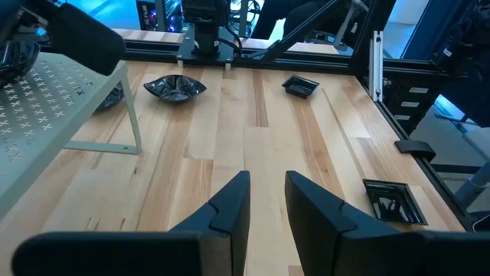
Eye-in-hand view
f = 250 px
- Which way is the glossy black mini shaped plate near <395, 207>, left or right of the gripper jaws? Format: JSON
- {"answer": "right"}
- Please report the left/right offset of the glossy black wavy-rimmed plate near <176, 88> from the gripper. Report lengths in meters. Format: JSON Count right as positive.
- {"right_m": -0.141}
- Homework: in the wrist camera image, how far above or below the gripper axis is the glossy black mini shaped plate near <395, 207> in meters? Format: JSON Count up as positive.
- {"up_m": -0.131}
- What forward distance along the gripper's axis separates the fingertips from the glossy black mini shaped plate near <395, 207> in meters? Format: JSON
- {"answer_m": 0.170}
